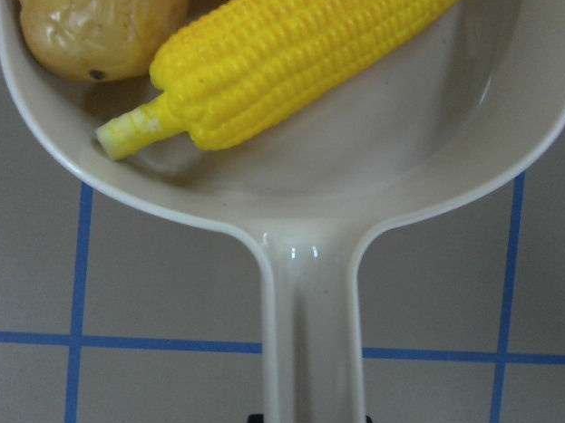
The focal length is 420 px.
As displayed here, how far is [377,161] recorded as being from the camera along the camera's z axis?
0.616 feet

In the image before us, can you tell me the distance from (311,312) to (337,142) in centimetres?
8.5

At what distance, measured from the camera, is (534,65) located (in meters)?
0.170

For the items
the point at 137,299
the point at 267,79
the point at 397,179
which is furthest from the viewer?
the point at 137,299

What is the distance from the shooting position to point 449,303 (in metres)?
0.406

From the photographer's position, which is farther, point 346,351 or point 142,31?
point 142,31

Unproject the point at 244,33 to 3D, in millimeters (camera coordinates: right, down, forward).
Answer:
(-14, -64, 150)

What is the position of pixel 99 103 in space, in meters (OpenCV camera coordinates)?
(-0.076, -0.045, 0.175)

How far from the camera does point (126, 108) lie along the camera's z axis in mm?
178

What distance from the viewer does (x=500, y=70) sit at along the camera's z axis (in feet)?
0.616

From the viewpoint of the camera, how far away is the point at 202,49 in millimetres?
149

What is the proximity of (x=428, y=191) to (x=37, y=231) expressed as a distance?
34.2 centimetres

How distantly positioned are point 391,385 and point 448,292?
0.344 feet

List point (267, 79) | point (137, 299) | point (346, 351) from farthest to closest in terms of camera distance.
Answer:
point (137, 299) > point (267, 79) > point (346, 351)

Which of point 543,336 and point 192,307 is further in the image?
point 543,336

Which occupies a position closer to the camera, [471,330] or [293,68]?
[293,68]

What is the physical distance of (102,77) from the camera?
0.163 meters

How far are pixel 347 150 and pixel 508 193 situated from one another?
29.0cm

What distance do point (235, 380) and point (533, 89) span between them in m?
0.335

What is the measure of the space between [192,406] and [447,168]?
1.071ft

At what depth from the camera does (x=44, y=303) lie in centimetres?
37.1

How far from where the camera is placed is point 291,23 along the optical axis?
0.501ft

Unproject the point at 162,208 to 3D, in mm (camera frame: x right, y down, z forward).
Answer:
(-37, -1, 132)
